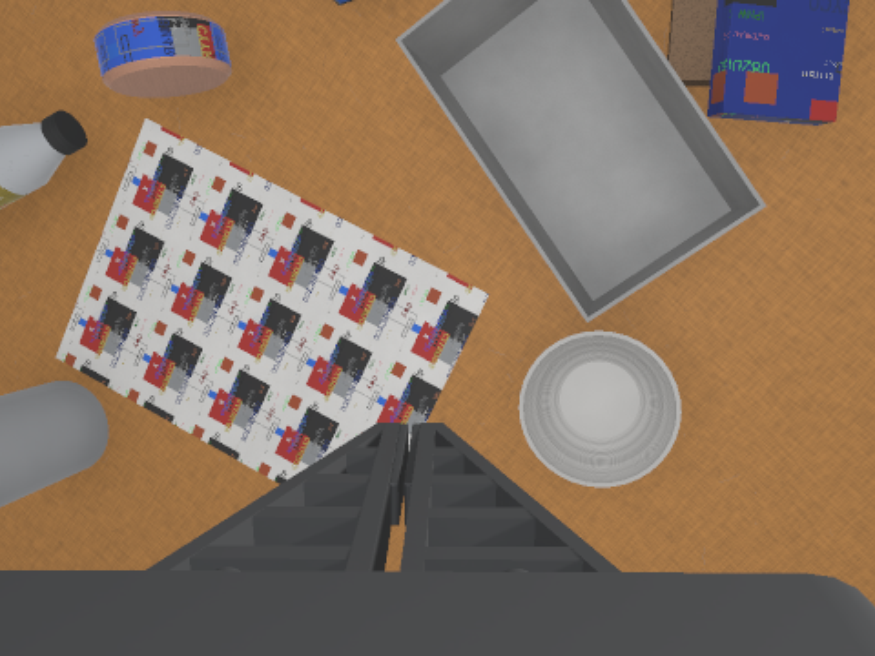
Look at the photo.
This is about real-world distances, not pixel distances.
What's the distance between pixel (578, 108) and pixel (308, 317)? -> 24.9cm
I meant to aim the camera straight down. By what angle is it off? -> 15°
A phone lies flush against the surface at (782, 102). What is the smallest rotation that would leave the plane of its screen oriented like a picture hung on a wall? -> 69°
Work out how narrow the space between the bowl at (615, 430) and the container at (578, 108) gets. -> 1.4cm
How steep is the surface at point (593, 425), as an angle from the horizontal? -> 0°
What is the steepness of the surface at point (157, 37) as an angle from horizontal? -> 27°
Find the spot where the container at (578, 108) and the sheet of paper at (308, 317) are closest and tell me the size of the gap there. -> 5.6cm
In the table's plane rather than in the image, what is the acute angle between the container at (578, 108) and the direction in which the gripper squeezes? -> 55°
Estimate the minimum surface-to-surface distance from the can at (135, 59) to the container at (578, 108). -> 13.9cm
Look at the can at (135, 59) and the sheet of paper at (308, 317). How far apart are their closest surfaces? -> 2.5cm
